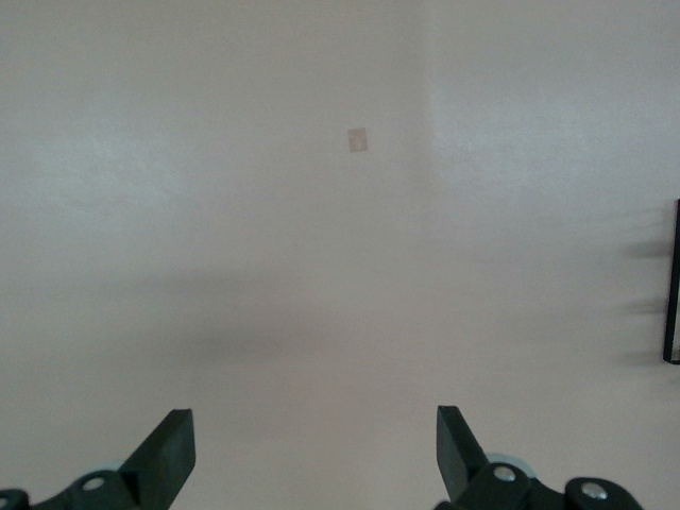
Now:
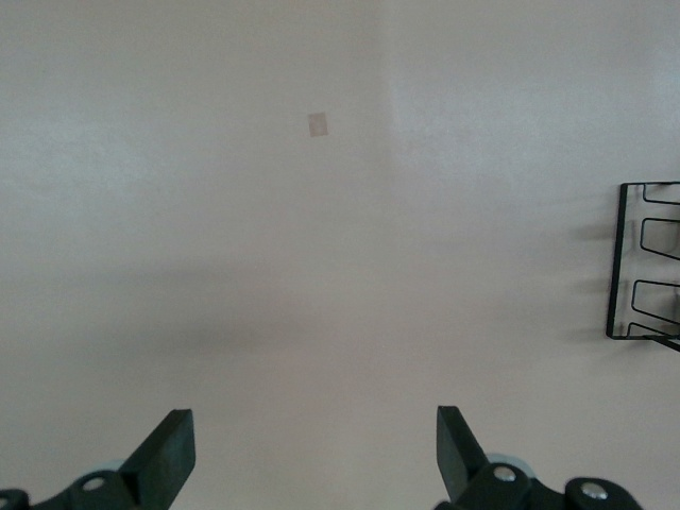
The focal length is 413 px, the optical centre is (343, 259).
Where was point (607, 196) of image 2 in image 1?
[662, 211]
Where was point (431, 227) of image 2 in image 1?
[474, 245]
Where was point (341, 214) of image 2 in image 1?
[381, 230]
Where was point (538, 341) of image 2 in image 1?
[587, 364]
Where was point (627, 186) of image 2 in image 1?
out of view
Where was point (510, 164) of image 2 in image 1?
[557, 179]
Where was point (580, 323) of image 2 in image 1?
[634, 346]
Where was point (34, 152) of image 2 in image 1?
[79, 169]
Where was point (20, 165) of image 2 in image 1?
[66, 182]
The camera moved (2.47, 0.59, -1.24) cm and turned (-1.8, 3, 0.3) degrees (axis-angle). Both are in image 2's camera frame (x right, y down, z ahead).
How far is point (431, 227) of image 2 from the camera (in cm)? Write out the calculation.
Same point in image 1: (474, 245)
Lens distortion: small
With the camera's turn undone = (474, 245) rotated by (1.8, -3, -0.3) degrees = (451, 232)
Disparity in x = 451 - 431 = 20 px
Pixels from centre = 451 - 343 = 108 px
Depth = (focal length * move right - pixels from centre * move ahead) / disparity = (413 * 2.47 - 108 * (-1.24)) / 20 = (1020.11 - (-133.92)) / 20 = 1154.03 / 20 = 57.7 cm
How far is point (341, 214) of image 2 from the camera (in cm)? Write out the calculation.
Same point in image 1: (381, 230)
Lens distortion: small
With the camera's turn undone = (381, 230) rotated by (1.8, -3, -0.3) degrees = (359, 217)
Disparity in x = 359 - 341 = 18 px
Pixels from centre = 359 - 343 = 16 px
Depth = (focal length * move right - pixels from centre * move ahead) / disparity = (413 * 2.47 - 16 * (-1.24)) / 18 = (1020.11 - (-19.84)) / 18 = 1039.95 / 18 = 57.8 cm
